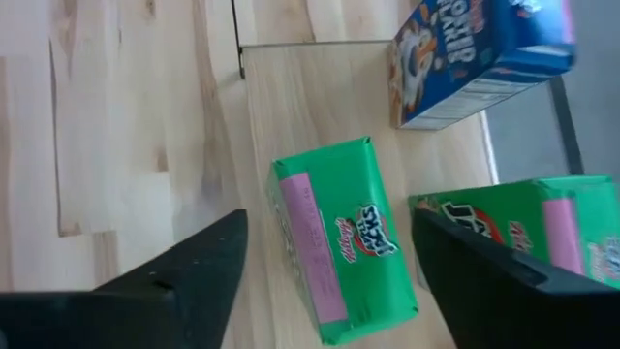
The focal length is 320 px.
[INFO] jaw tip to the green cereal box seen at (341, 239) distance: 1 centimeter
